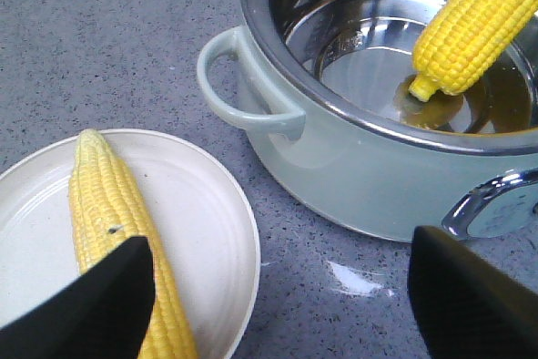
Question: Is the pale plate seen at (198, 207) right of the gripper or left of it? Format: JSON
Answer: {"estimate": "left"}

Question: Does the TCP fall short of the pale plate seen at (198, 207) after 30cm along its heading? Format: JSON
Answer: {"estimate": false}

